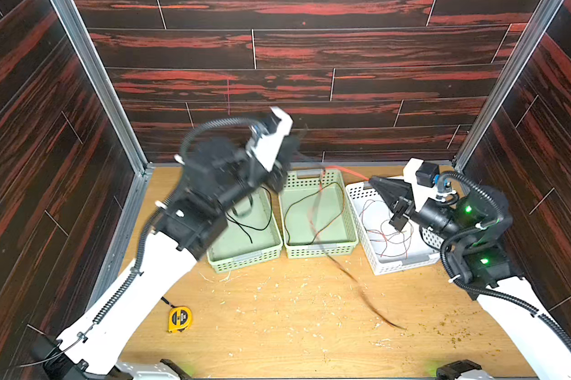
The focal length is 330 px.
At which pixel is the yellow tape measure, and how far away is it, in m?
(179, 318), 0.859 m
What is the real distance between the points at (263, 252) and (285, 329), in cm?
20.8
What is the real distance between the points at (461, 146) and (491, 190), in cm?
76.4
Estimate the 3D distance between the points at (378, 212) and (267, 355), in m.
0.545
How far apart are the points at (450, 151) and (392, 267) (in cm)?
55.8
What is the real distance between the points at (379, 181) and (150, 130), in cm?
84.5
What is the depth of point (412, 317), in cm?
87.6
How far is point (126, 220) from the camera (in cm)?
112.4
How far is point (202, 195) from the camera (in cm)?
48.1
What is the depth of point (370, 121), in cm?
108.4
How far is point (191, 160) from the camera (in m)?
0.447
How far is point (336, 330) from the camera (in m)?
0.858
